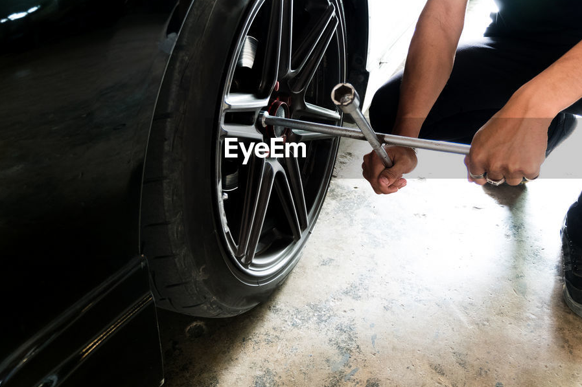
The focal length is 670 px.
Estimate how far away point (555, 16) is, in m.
1.27
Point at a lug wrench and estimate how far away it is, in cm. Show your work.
Position in the image: (364, 127)
Opposite edges: (261, 112), (468, 152)
Span in pixels = sqrt((468 - 261)**2 + (152 - 112)**2) = 211 px
Actual span ~ 30.3 cm
Depth = focal length * actual span / span in pixels = 670 * 30.3 / 211 = 96.2 cm
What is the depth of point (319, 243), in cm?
140.3
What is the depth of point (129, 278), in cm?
79.8
